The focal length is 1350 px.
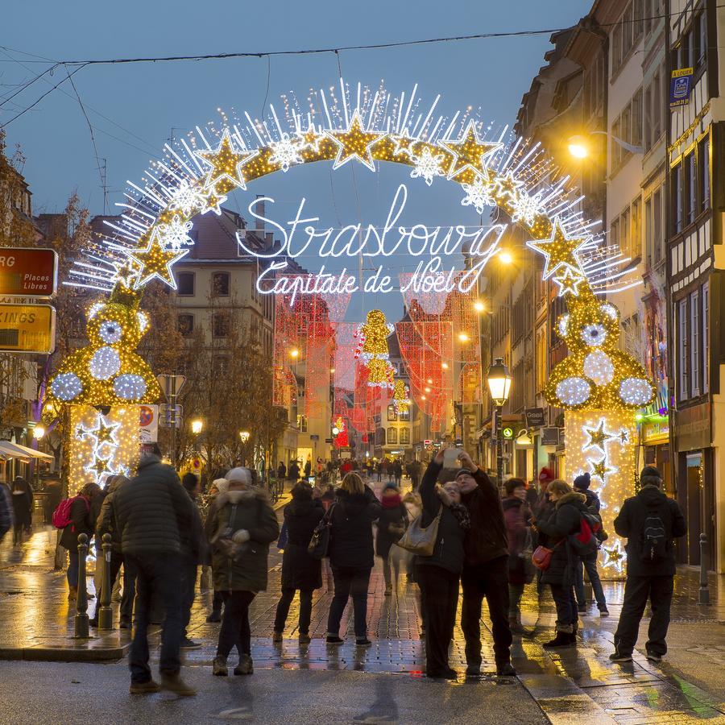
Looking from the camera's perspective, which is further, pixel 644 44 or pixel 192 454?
pixel 192 454

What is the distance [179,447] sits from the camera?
164ft

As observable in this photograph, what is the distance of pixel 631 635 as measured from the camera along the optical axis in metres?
12.8

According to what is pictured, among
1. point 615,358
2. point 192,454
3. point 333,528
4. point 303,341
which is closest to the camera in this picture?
point 333,528

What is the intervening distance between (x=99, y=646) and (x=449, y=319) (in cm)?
5841

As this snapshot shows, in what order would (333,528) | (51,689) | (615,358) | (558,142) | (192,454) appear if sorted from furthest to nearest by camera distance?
(192,454) → (558,142) → (615,358) → (333,528) → (51,689)

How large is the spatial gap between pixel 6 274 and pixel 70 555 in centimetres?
416

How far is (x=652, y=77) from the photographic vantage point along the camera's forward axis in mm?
31703

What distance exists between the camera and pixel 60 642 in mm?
13164

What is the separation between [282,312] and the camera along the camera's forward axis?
6241 cm

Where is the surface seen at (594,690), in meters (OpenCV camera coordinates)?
(1.90, 2.68, 11.05)

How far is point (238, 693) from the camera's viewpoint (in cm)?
1064

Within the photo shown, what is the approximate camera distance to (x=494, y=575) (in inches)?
473

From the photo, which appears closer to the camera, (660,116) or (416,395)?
(660,116)

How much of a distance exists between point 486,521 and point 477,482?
0.36 meters

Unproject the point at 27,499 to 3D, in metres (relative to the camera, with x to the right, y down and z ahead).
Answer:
(-8.49, 3.46, 34.28)

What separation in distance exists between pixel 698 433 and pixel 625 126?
1138cm

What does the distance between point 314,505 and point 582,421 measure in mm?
8845

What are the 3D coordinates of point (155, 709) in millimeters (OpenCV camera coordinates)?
(-1485, 2492, 9711)

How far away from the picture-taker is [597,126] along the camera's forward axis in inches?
1532

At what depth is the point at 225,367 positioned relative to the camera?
62219mm

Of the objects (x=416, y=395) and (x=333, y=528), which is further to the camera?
(x=416, y=395)

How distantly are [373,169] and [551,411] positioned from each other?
27.3 metres
